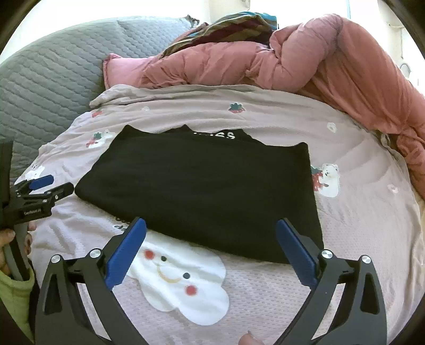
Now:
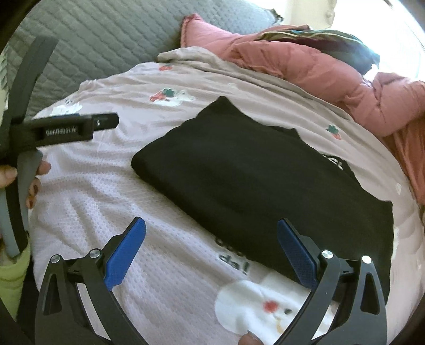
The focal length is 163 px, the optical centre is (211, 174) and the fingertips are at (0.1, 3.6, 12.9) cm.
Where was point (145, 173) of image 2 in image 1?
[86, 197]
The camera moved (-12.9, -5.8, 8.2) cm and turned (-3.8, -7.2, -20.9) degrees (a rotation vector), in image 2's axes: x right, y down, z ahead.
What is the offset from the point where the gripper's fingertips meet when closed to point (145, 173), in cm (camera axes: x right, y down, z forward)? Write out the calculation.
Same point in image 1: (86, 197)
Lens distortion: too large to triangulate
Depth by eye ~ 17.3 cm
Right of the camera ~ -7.4 cm
Down from the camera ~ -0.1 cm
From the fingertips = (right, down, depth) - fingertips = (-7.4, -0.1, 17.3) - (0.1, 3.6, 12.9) = (-7.5, -3.7, 4.4) cm
Between the fingers? no
